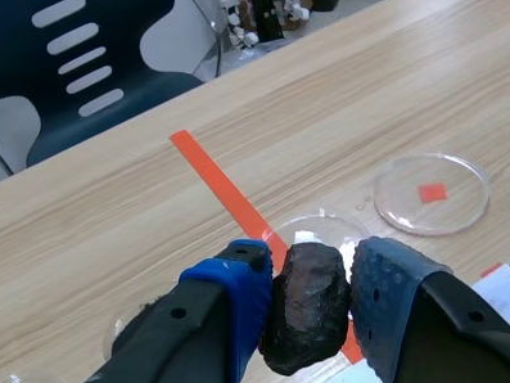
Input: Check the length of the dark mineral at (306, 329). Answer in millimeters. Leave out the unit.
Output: 36
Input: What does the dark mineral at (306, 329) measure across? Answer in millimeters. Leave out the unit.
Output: 21
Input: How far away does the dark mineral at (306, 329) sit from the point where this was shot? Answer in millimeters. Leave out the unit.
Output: 136
